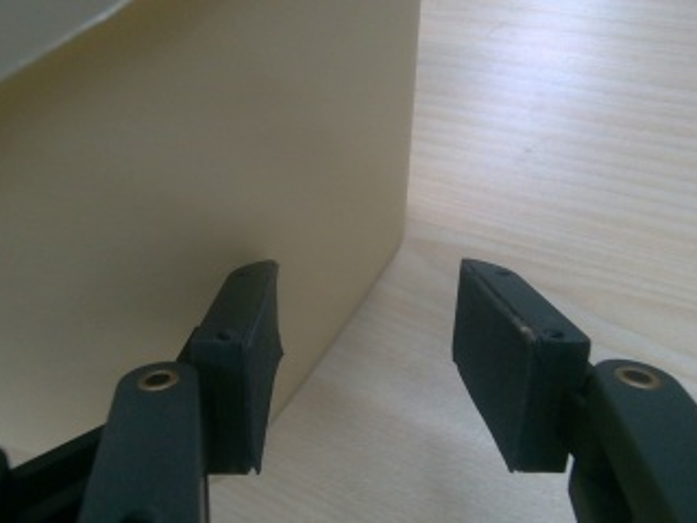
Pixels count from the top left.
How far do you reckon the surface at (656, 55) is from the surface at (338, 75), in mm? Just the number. 221
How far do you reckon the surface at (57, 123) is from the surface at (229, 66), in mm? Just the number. 26
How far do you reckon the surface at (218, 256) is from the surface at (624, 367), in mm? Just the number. 69
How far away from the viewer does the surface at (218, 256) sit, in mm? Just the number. 88
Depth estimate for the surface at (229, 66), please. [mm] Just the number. 73
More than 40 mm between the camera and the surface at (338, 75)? Yes
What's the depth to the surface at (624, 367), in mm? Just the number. 71
